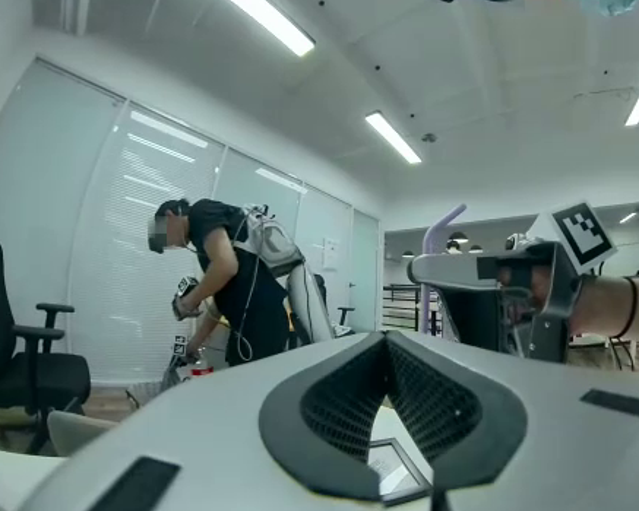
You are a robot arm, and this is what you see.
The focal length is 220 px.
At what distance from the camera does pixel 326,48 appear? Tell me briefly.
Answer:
6.3 ft.
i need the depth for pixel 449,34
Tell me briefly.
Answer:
4.7 ft.
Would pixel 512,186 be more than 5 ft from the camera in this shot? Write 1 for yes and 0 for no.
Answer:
1
